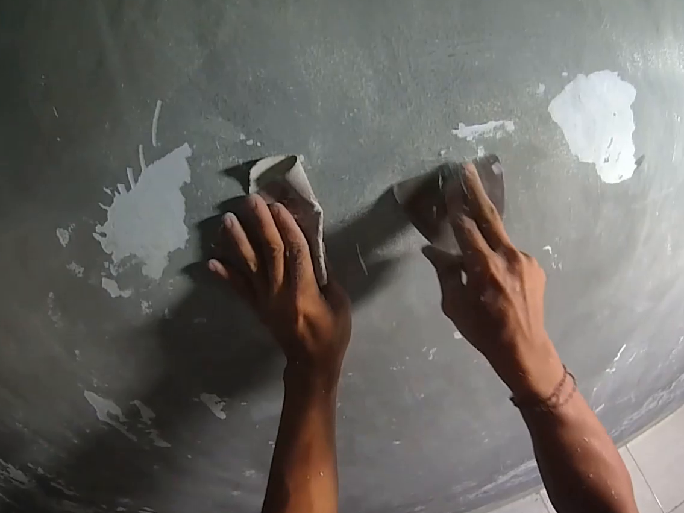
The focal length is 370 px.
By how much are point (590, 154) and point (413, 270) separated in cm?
21.7

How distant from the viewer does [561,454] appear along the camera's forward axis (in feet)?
0.765

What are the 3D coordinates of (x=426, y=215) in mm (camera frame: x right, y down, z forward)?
(67, -33, 290)

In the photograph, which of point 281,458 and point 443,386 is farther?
point 443,386

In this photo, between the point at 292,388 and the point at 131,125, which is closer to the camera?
the point at 131,125

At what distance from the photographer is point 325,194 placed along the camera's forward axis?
0.975ft

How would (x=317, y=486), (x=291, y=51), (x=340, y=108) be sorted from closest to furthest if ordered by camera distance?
(x=291, y=51) < (x=340, y=108) < (x=317, y=486)

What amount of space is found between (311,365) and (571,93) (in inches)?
13.12

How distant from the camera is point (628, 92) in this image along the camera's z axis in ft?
0.855

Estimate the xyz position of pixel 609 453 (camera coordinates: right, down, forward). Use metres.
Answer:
(0.227, 0.173, 0.227)

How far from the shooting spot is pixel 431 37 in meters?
0.232

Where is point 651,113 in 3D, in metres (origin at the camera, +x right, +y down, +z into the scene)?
(0.326, -0.161, 0.273)

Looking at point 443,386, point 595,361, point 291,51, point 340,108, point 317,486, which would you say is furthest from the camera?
point 595,361

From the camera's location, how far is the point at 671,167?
317 mm

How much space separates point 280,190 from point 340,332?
12.5 cm

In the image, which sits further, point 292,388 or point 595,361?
point 595,361

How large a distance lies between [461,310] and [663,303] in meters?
0.537

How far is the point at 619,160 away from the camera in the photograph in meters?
0.304

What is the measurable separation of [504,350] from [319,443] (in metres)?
0.184

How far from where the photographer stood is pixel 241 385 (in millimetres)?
425

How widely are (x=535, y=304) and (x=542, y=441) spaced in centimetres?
11.8

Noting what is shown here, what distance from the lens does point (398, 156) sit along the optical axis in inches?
11.25

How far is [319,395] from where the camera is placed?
1.011 ft
